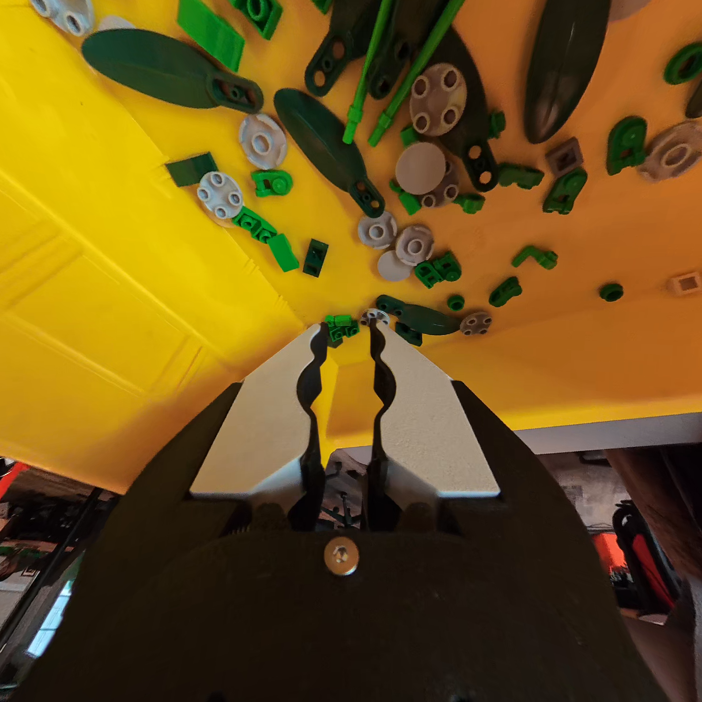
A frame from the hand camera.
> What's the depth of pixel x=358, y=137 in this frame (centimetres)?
9.7 cm
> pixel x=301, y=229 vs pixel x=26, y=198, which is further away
pixel x=301, y=229
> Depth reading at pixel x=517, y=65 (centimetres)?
8.1 cm
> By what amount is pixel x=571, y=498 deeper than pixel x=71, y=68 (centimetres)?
215.0 cm
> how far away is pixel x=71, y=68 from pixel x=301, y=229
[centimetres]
7.9 cm
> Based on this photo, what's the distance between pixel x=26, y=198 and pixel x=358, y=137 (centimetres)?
9.3 cm
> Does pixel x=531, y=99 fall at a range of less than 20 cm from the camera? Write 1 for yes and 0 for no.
1
